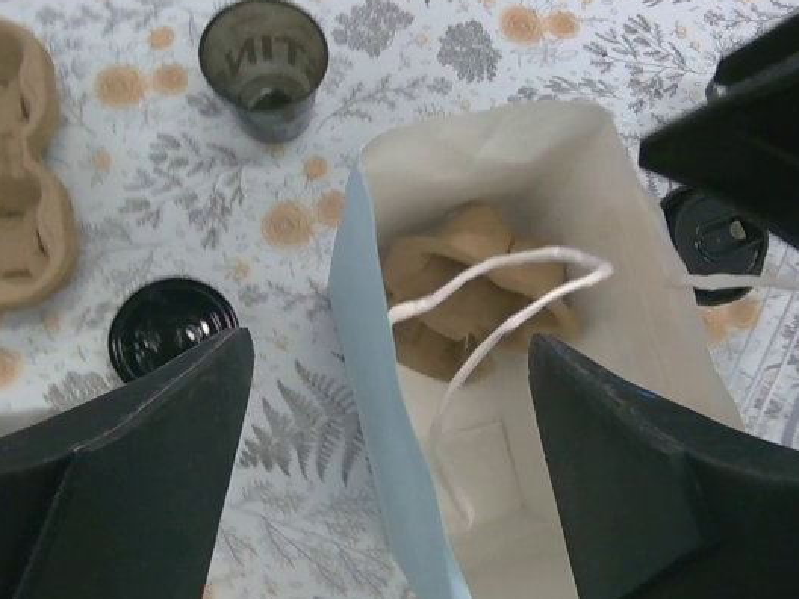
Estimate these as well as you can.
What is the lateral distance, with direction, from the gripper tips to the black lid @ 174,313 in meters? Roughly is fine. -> left by 0.16 metres
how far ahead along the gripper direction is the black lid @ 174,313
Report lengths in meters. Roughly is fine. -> about 0.17 metres
